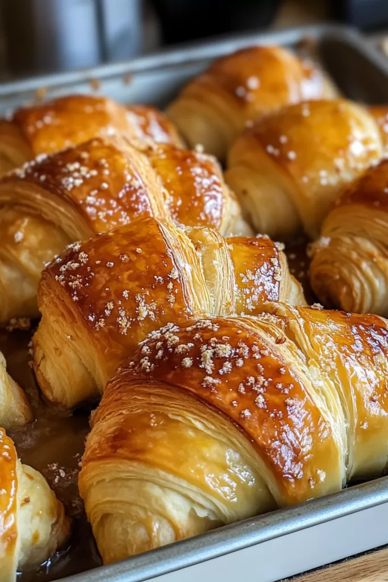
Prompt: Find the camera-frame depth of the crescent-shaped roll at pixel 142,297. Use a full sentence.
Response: The crescent-shaped roll at pixel 142,297 sits 14.7 inches from the camera.

